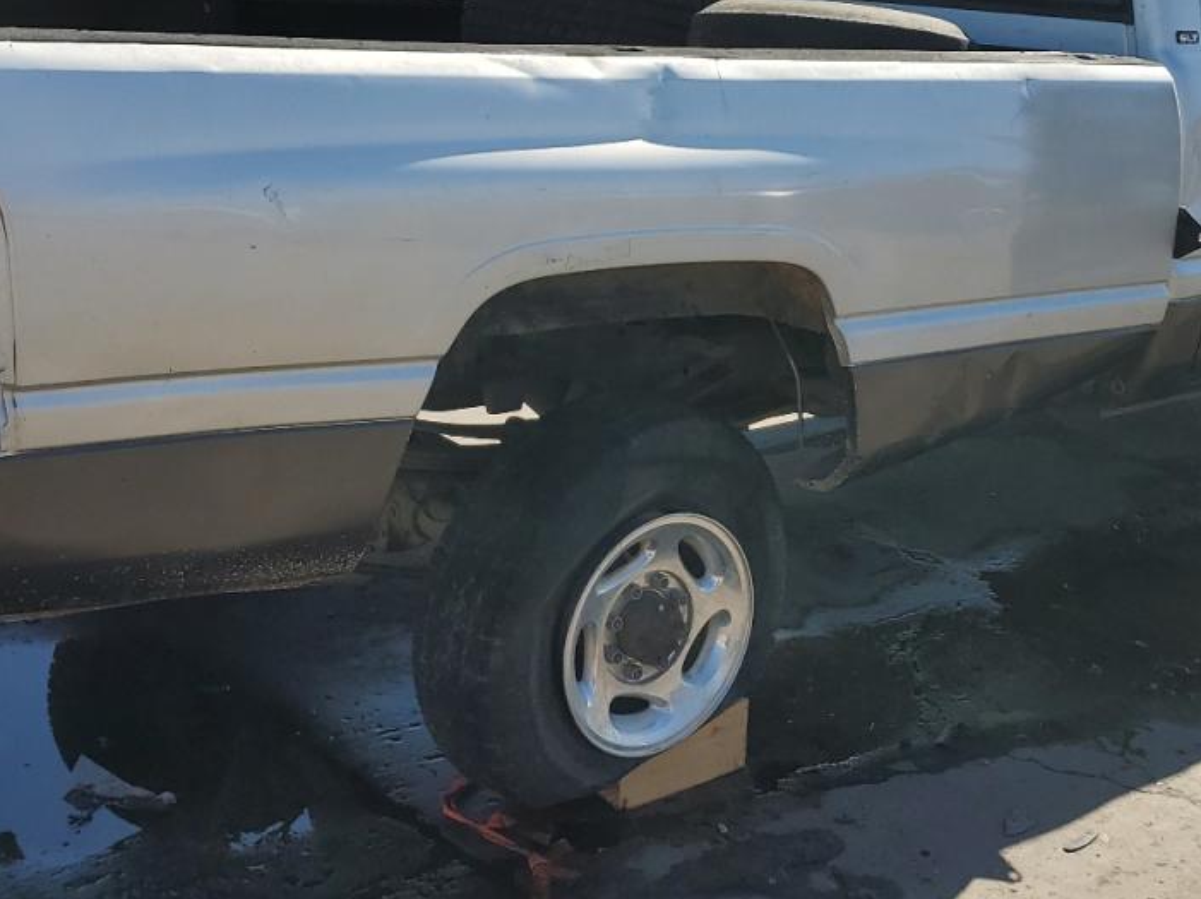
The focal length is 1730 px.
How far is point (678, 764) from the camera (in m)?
3.641
